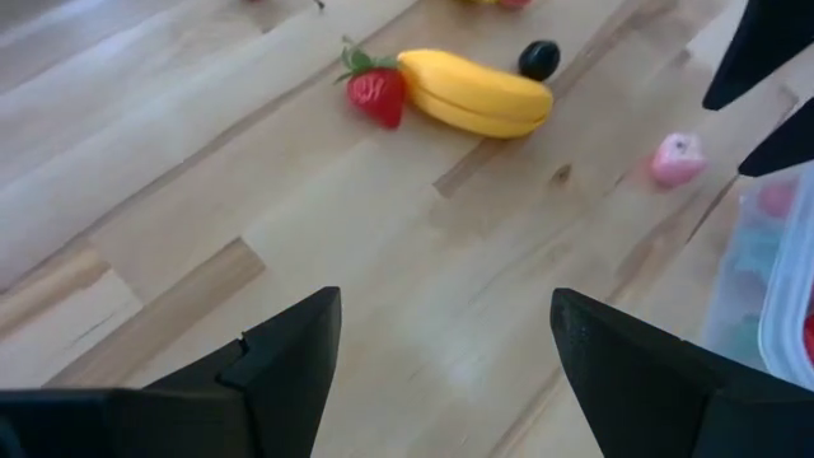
axial distance tip to the red strawberry at (x=379, y=94) = 12.9 centimetres
tool tip to the yellow banana at (x=477, y=93) along axis = 13.5 centimetres
the yellow banana at (x=477, y=93) left-right offset from the gripper axis = right 2.5 centimetres
Wrist image vertical direction from the gripper axis for the red strawberry at (x=379, y=94) = up
